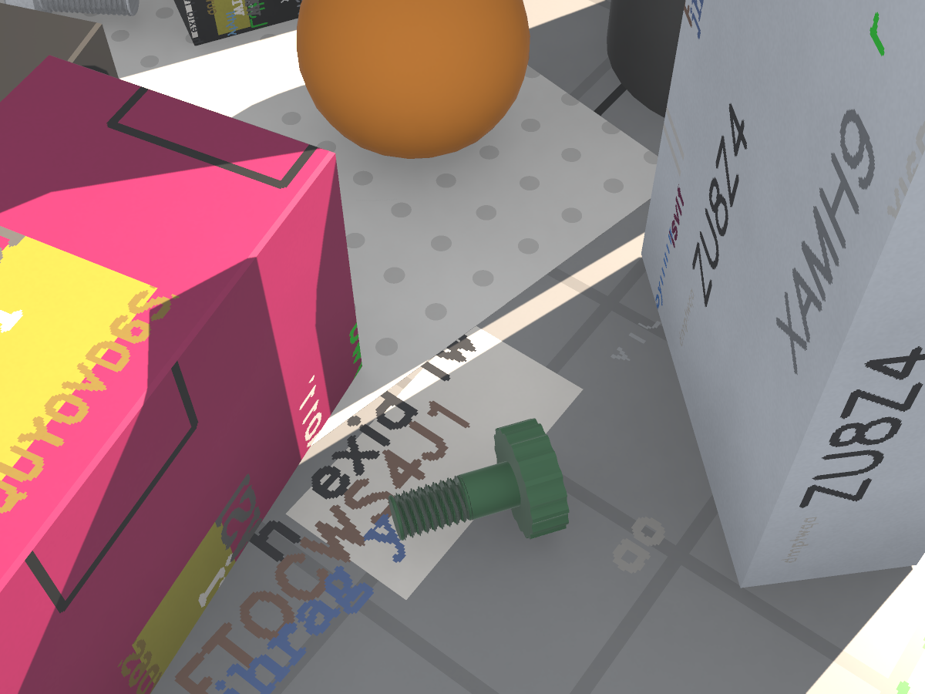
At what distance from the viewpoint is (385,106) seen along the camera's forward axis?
0.286 meters

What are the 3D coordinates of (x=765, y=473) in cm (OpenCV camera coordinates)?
(5.6, 2.4, 22.1)

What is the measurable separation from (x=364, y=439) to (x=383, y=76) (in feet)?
0.282

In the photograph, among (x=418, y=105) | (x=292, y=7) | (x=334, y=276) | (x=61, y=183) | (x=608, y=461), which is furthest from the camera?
(x=292, y=7)

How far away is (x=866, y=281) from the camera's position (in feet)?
0.547

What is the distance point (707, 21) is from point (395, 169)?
11.4cm

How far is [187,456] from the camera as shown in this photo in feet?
0.692

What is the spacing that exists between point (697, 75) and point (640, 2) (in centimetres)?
8.6

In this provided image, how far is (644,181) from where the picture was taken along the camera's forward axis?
1.034 ft

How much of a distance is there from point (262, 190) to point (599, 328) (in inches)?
3.99

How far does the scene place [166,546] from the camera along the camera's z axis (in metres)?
0.216

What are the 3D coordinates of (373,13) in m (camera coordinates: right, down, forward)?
(-0.021, -0.078, 0.279)

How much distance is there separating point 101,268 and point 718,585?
138mm

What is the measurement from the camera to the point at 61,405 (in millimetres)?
189

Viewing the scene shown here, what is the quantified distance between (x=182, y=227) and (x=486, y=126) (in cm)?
11.1

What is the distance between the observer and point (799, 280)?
19.2 cm

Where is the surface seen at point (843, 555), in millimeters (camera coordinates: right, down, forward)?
(77, 42, 239)

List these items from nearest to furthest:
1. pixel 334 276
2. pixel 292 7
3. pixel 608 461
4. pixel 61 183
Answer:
pixel 61 183, pixel 334 276, pixel 608 461, pixel 292 7

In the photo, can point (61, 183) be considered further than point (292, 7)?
No

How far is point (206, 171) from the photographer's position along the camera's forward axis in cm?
22.0

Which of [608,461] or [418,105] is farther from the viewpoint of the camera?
[418,105]

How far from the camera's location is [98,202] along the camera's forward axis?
0.215 meters
